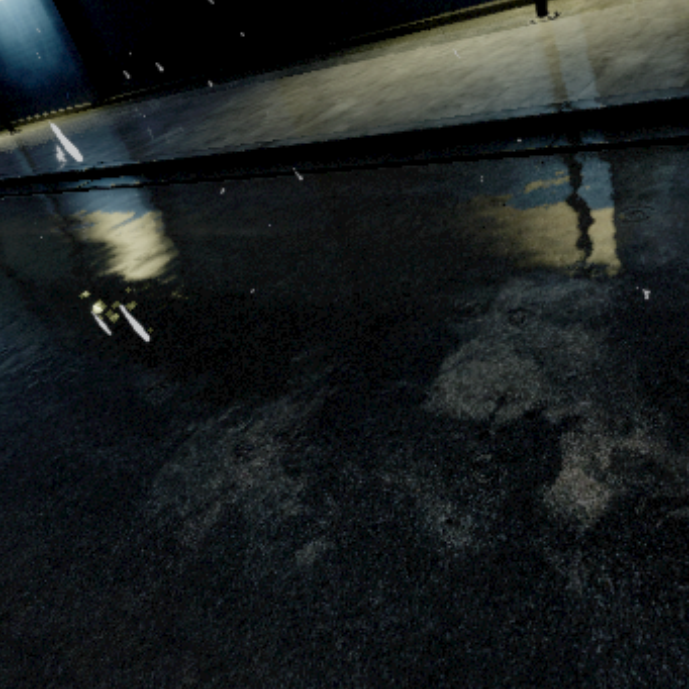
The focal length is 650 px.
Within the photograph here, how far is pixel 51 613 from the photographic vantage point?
10.8 ft

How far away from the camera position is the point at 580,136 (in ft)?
19.5

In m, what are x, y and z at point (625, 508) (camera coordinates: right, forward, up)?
(1.12, 2.64, -0.63)

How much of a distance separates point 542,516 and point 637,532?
0.37 metres

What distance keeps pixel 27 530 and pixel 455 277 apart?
3.06m

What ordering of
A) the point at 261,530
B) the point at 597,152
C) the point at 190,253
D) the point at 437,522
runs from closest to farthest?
the point at 437,522, the point at 261,530, the point at 597,152, the point at 190,253

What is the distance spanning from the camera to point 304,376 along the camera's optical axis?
4222mm

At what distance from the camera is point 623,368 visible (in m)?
3.27

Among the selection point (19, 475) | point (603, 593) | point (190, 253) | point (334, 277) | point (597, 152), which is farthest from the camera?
point (190, 253)

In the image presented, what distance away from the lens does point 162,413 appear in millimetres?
4440

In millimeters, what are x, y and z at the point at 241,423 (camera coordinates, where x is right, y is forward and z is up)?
(-606, 4036, -444)

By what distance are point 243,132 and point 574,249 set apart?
24.8 feet

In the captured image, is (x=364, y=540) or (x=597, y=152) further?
(x=597, y=152)

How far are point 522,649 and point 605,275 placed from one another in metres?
2.44

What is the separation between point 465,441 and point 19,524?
2593 mm

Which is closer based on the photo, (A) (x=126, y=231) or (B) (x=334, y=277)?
(B) (x=334, y=277)

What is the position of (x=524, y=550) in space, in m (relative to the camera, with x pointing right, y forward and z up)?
(0.72, 2.65, -0.79)

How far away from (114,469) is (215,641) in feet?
5.19

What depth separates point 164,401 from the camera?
457 centimetres

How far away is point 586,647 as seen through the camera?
7.48 ft

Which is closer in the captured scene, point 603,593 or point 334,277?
point 603,593

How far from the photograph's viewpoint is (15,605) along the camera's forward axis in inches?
135

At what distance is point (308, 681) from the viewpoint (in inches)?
100
